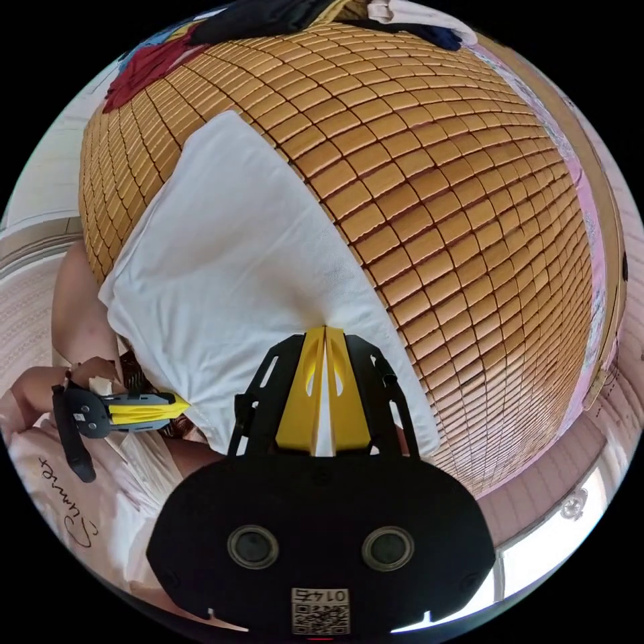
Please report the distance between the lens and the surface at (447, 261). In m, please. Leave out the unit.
0.158

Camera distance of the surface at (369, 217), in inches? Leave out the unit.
5.9

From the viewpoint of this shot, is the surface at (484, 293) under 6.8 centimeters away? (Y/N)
N

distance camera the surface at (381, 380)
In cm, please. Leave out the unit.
8.1

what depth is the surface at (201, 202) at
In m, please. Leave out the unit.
0.138

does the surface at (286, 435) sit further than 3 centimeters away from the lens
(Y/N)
Y

